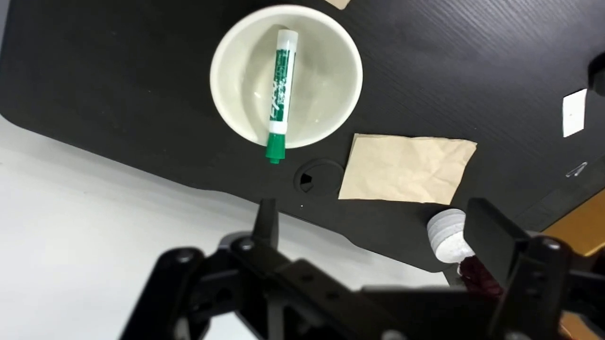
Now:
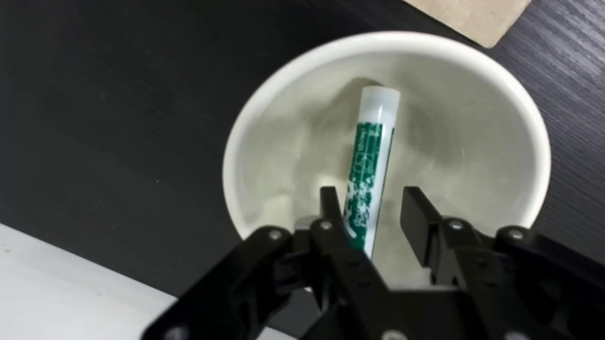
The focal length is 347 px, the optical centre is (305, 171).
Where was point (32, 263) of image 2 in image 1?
[26, 170]
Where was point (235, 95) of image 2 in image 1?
[203, 36]
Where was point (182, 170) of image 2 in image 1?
[167, 84]
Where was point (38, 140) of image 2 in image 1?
[65, 64]
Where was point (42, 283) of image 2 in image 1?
[35, 186]
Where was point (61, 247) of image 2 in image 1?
[74, 144]
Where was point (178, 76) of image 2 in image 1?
[167, 23]
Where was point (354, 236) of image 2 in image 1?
[278, 109]
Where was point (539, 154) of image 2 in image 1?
[355, 67]
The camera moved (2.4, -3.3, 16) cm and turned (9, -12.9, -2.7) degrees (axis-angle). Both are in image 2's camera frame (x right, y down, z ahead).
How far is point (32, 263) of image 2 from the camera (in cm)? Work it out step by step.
Same point in image 1: (26, 170)
Lens distortion: small
Corrected for the turn = (26, 170) rotated by (-9, 12.9, 2.7) degrees = (134, 212)
Disparity in x = 134 - 32 = 102 px
Pixels from centre = 134 - 305 = -171 px
Depth = (focal length * move right - pixels from centre * move ahead) / disparity = (347 * 2.4 - (-171) * 16) / 102 = (832.8 - (-2736)) / 102 = 3568.8 / 102 = 35.0 cm
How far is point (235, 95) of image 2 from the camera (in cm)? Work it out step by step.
Same point in image 1: (203, 36)
Lens distortion: small
Corrected for the turn = (203, 36) rotated by (-9, 12.9, 2.7) degrees = (291, 97)
Disparity in x = 291 - 235 = 56 px
Pixels from centre = 291 - 305 = -14 px
Depth = (focal length * move right - pixels from centre * move ahead) / disparity = (347 * 2.4 - (-14) * 16) / 56 = (832.8 - (-224)) / 56 = 1056.8 / 56 = 18.9 cm
